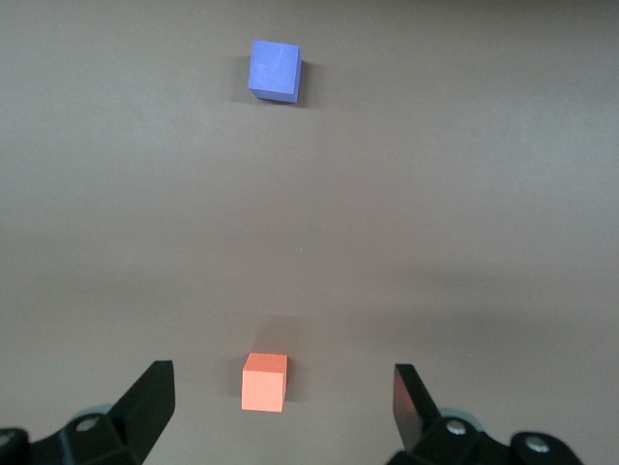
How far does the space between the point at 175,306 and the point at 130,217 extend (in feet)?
0.510

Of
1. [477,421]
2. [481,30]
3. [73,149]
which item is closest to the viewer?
[481,30]

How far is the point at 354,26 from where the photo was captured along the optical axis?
523mm

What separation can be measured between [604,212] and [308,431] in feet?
1.893

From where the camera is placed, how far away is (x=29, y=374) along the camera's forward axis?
24.33 inches

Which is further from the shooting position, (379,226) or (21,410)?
(21,410)

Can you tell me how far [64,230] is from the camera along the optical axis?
0.578 metres

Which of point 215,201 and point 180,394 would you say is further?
point 180,394

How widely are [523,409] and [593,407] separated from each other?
0.364 ft

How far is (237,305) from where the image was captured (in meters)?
0.591

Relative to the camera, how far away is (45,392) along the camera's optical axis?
0.623 m

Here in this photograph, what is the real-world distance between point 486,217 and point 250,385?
0.431 meters

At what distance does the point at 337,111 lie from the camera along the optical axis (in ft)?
1.776

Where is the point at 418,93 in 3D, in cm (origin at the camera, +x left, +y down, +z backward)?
(-15.2, -20.1, -53.4)

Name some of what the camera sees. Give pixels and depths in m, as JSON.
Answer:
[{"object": "purple block", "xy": [276, 71], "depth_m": 0.478}, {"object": "orange block", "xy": [264, 382], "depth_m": 0.549}]

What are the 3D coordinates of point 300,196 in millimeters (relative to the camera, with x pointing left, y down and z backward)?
(17, -57, -562)

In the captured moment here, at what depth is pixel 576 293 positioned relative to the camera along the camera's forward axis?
1.886ft

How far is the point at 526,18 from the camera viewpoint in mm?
516
